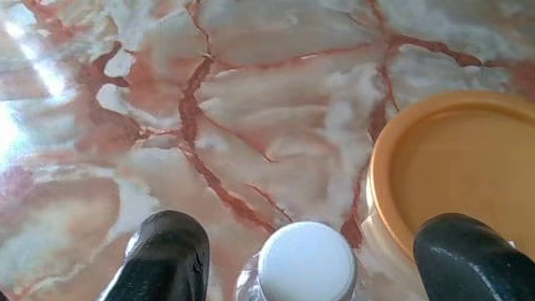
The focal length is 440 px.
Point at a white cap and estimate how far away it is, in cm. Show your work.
Location: (307, 262)
Endpoints: (259, 273), (356, 273)
Size in the image = 356 - 259 = 97 px
Actual size: about 2.8 cm
Distance from the camera = focal length * actual size / size in the image = 440 * 2.8 / 97 = 12.7 cm
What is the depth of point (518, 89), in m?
0.338
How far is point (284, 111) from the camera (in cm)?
33.0
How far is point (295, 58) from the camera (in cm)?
35.6
